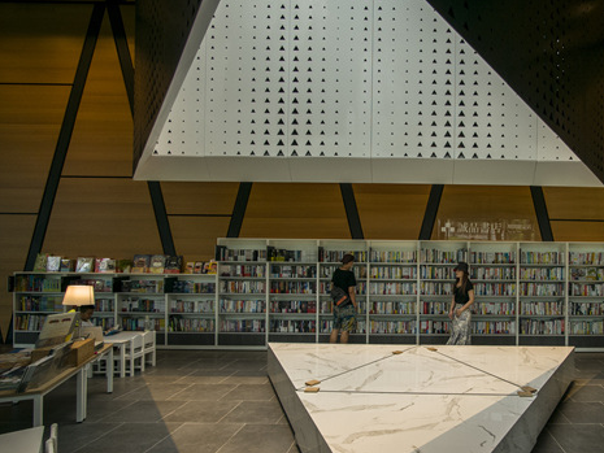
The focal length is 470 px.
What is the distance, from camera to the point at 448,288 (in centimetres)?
701

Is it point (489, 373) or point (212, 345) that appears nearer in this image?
point (489, 373)

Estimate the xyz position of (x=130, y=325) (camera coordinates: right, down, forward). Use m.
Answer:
(-2.47, 1.58, 8.08)

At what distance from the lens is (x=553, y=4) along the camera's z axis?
1.42 metres

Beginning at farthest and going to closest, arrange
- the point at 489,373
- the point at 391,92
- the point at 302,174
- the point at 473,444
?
the point at 302,174 > the point at 489,373 > the point at 473,444 > the point at 391,92

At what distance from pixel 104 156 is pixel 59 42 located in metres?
1.87

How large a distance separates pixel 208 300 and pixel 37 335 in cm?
253

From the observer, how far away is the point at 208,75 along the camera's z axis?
2.06 meters

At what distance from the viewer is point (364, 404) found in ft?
10.2

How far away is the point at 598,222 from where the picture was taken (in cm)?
657

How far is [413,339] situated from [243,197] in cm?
356

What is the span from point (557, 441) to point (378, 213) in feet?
15.4

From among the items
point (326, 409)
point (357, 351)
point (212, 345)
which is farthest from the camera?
point (212, 345)

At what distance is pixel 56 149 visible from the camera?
8.57 m

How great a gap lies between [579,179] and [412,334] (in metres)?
3.89

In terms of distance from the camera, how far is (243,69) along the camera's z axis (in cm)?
193

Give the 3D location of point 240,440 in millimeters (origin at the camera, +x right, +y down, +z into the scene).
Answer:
(-433, 1763, 3952)

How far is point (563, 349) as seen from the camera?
457 cm

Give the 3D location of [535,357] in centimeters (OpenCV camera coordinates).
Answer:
(237, 134, 422)

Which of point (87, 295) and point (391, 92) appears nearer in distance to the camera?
point (391, 92)

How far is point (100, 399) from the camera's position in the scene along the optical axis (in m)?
5.43

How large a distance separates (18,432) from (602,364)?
6.31 meters

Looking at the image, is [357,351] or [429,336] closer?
[357,351]
